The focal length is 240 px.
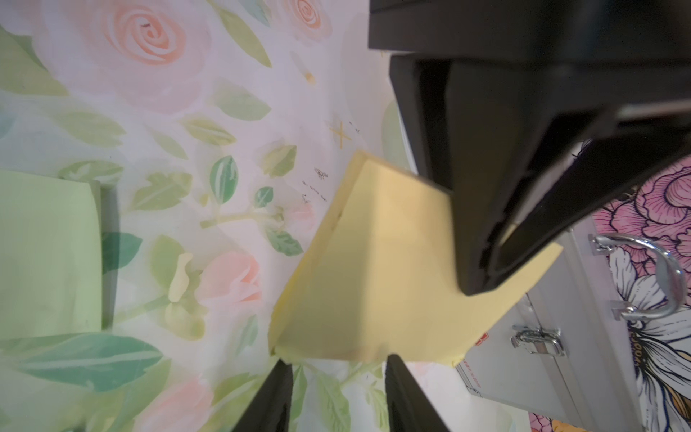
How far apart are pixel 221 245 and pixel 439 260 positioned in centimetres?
14.9

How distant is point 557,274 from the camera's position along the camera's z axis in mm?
197

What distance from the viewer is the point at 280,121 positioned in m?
0.222

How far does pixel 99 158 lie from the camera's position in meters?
0.141

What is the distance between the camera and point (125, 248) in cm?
14.1

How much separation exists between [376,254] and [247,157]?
0.161m

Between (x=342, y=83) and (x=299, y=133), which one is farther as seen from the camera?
(x=342, y=83)

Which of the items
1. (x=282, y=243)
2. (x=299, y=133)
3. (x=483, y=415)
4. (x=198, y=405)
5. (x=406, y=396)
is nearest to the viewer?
(x=406, y=396)

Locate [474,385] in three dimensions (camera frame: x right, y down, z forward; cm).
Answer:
(19.4, 21.3, 34.5)

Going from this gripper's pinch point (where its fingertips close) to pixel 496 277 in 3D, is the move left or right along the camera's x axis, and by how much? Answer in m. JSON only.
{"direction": "right", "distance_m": 0.055}

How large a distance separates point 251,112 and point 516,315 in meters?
0.305

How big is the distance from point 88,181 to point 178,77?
0.090 metres

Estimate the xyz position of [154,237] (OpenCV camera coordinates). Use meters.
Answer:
(-0.115, 0.007, 0.150)

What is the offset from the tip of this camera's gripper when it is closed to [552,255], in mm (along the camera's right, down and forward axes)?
(87, -39, 4)

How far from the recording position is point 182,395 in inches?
5.74

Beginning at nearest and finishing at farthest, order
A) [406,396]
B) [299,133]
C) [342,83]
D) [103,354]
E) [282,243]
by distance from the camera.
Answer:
[406,396]
[103,354]
[282,243]
[299,133]
[342,83]

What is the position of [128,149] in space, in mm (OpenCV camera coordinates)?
(-131, -44, 150)

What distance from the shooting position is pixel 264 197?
20.0 cm

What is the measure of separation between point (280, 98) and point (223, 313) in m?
0.180

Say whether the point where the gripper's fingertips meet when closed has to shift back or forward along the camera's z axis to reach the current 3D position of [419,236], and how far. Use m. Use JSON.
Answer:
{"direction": "back", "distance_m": 0.020}

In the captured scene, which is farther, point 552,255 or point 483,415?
point 483,415

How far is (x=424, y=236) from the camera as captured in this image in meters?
0.076

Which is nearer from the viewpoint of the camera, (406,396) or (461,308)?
(406,396)

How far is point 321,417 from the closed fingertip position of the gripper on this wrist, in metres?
0.140

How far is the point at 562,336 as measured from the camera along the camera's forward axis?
222 millimetres

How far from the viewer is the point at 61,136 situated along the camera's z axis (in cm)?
13.3

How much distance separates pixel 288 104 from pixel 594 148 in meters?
0.222
